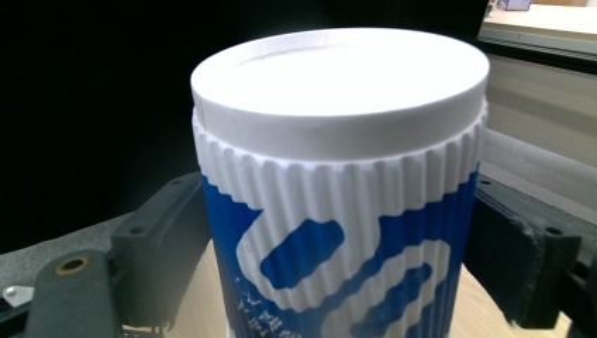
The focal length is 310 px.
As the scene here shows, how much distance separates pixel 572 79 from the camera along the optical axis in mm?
1230

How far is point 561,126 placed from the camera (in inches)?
51.48

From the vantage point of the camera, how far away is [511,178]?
1.652 m

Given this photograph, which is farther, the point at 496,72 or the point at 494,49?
the point at 496,72

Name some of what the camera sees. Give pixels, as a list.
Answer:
- top cup [337,175]

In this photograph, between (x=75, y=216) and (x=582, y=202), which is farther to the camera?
(x=582, y=202)

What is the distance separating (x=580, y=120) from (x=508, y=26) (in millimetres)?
495

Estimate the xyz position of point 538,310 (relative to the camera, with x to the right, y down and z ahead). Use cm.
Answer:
(5.5, 3.3, 7.0)

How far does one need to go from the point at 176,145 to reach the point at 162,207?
1.225 m

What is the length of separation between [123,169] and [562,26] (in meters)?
1.873

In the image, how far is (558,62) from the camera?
3.096 feet

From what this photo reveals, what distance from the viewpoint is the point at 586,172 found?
5.189 ft

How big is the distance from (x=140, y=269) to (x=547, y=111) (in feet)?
5.640

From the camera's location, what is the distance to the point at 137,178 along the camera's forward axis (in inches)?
49.32

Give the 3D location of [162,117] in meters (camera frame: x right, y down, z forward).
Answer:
(-0.501, -0.189, 1.131)

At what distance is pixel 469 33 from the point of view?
117.5cm

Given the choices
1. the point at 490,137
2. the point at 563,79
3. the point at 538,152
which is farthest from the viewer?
the point at 490,137

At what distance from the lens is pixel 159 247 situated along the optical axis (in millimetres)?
68
